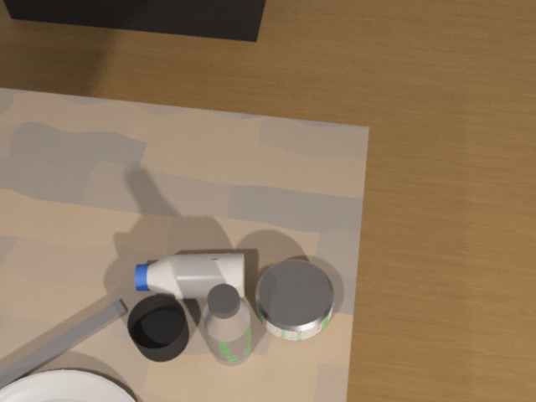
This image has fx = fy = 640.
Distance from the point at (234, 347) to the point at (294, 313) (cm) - 8 cm
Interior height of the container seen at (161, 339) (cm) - 4 cm
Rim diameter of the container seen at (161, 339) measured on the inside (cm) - 6 cm
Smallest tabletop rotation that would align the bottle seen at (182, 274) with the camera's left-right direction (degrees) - 1 deg
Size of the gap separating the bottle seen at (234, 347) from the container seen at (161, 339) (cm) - 2 cm
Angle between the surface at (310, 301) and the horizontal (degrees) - 0 deg
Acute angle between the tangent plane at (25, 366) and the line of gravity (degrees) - 89 deg
